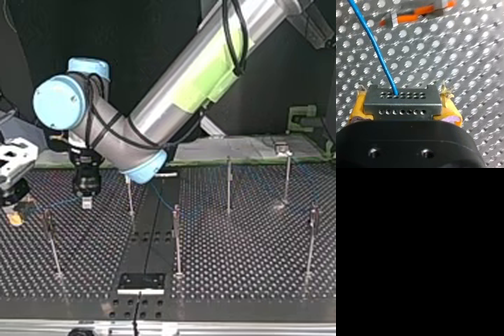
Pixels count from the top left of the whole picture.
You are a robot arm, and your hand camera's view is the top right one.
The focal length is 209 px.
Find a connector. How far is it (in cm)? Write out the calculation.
Location: (403, 106)
Opposite edges: (365, 102), (440, 102)
Span in pixels = 440 - 365 = 75 px
Actual span ≈ 4.2 cm
Distance = focal length × actual span / span in pixels = 209 × 4.2 / 75 = 11.7 cm
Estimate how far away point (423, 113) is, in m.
0.118
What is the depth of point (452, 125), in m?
0.088
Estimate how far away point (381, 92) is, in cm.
12.7
